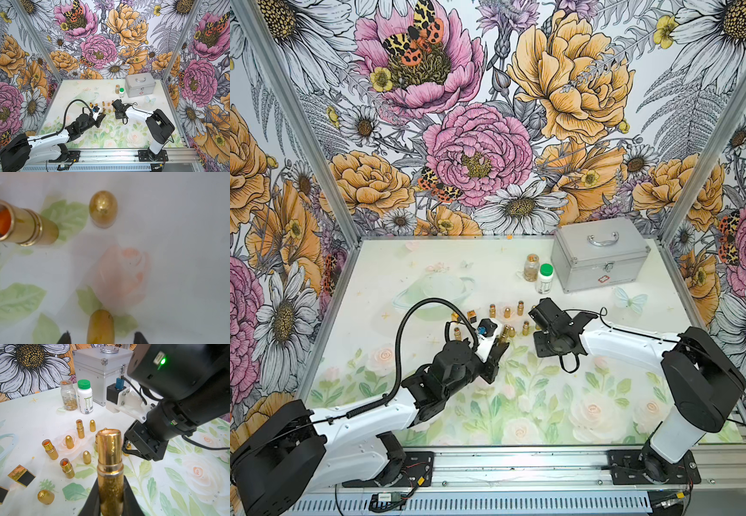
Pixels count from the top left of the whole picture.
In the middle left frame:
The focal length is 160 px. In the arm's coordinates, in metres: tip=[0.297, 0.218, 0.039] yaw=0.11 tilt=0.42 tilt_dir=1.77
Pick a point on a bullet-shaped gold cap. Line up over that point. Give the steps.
Bullet-shaped gold cap: pixel (100, 333)
Spot straight below the gripper: (102, 339)
Gap right in the picture: about -0.001 m
Gap up in the picture: about 0.001 m
Picture right, in the arm's axes = (cos(yaw), sin(yaw)) = (cos(0.11), sin(0.11)) = (0.994, 0.110)
Picture up, in the arm's axes = (-sin(yaw), cos(yaw)) = (-0.110, 0.994)
Move = gap right * picture right + gap up * picture up = -0.001 * (0.994, 0.110) + 0.001 * (-0.110, 0.994) = (-0.001, 0.001) m
Target = tip + move = (0.297, 0.218) + (-0.001, 0.001) = (0.296, 0.219) m
Length of the move = sqrt((-0.001)^2 + 0.001^2) = 0.001 m
Lined up already (within 0.02 m)? 0.001 < 0.02, so yes
